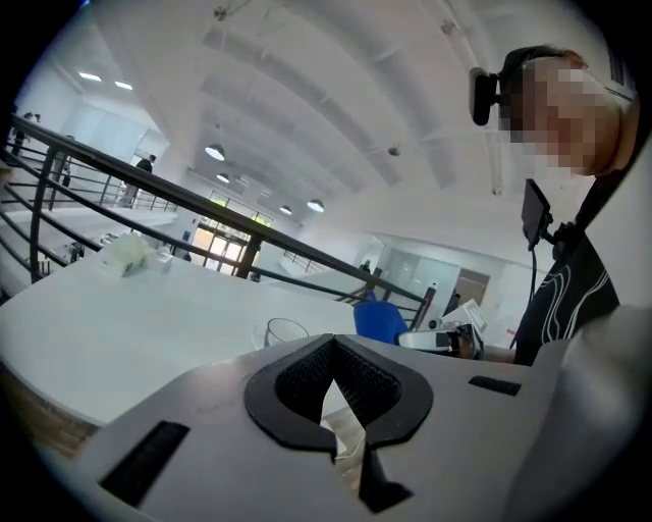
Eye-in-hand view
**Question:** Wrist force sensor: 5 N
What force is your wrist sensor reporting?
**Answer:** My wrist sensor is reporting a force of 5 N.

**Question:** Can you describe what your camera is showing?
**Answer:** A white table stands beside a dark railing in a large, bright indoor space, with a person wearing a head-mounted device on the right and a gripper in the foreground.

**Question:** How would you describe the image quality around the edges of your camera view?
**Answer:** Dark and distorted, fisheye-like

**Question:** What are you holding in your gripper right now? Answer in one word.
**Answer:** Nothing

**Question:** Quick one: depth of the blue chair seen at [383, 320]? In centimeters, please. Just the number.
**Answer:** 19

